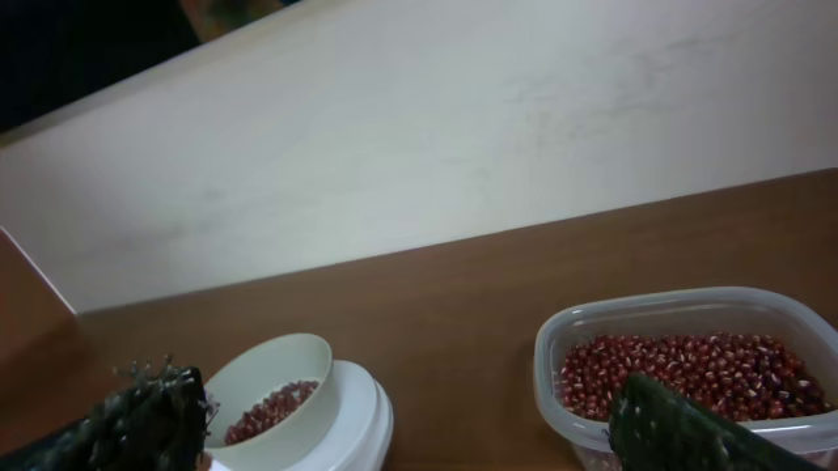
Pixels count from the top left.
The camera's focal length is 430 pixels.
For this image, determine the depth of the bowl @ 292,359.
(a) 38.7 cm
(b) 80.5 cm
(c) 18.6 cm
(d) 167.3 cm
a
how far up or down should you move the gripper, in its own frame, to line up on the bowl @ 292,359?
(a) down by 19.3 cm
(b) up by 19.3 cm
a
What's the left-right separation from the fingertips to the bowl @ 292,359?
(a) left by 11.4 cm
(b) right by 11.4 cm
a
